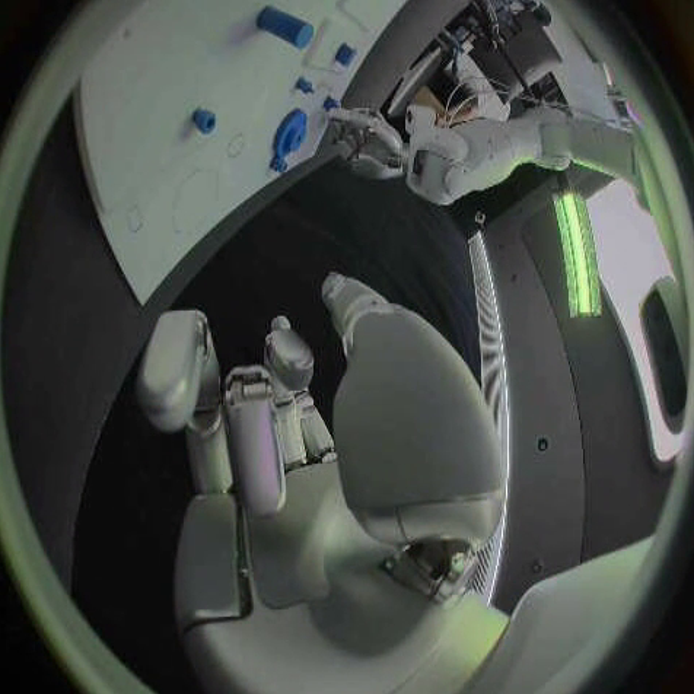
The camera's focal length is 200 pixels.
Prompt: The spot at pixel (x=306, y=143) — depth?
a. 275 mm
b. 170 mm
c. 443 mm
Response: a. 275 mm

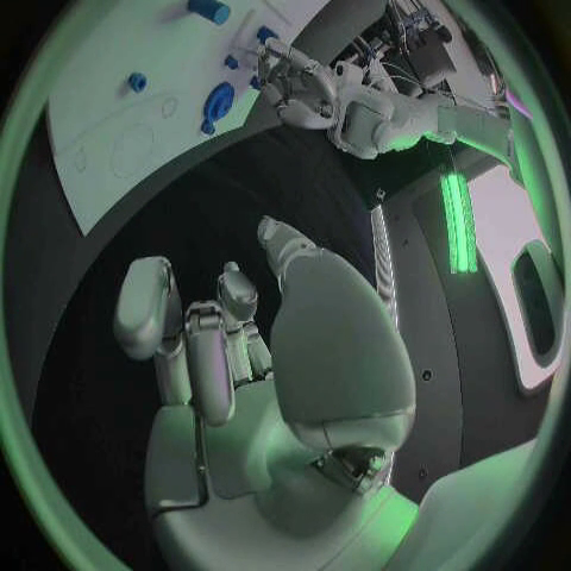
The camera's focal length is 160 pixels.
Prompt: The spot at pixel (x=204, y=154) — depth?
a. 299 mm
b. 205 mm
Response: a. 299 mm

